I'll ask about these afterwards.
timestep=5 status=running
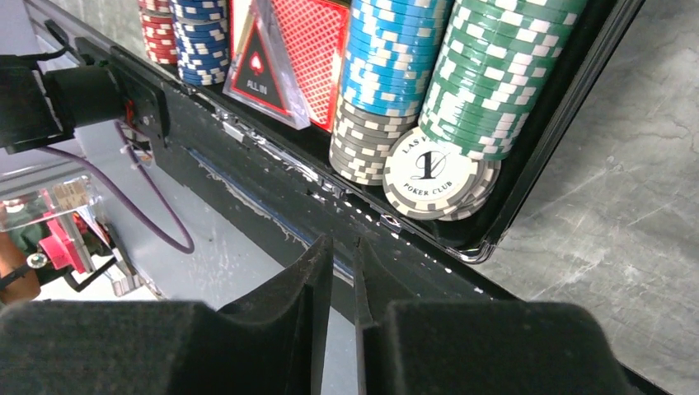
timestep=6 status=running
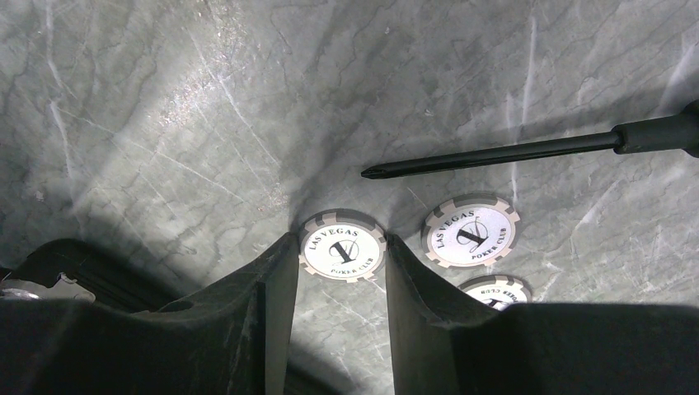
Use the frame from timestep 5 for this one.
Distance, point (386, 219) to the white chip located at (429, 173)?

The distance is about 0.092 m.

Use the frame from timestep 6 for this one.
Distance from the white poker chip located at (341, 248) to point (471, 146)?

0.066 m

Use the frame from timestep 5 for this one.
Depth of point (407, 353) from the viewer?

0.031 m.

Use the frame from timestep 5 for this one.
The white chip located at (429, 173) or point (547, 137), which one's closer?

Point (547, 137) is closer to the camera.

